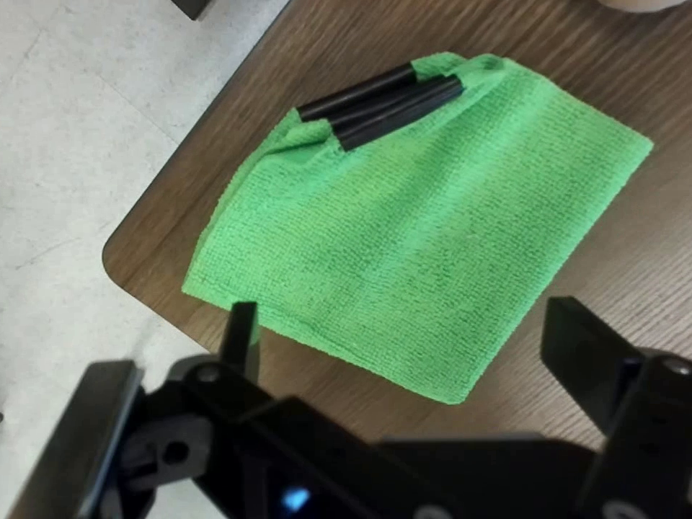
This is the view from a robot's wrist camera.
Q: What's the camera depth reading for the spot at (508, 277)? Give it in centimetres.
A: about 25.7cm
Q: How far do you reckon the spot at (569, 389) is from the table near (682, 238)? Give it in centimetres.
A: about 14.4cm
Q: Guess how far the table near (682, 238) is from the lens. Give it in centimetres.
A: about 25.2cm
Q: Distance of the spot at (569, 389) from the lens? Give it in centimetres.
A: about 15.1cm
Q: From where this photo was taken, how far away is the spot at (499, 410)? Give it in centimetres.
A: about 29.2cm
Q: Which of these is closer to the viewer: the spot at (497, 275) or the spot at (223, 36)?
A: the spot at (497, 275)
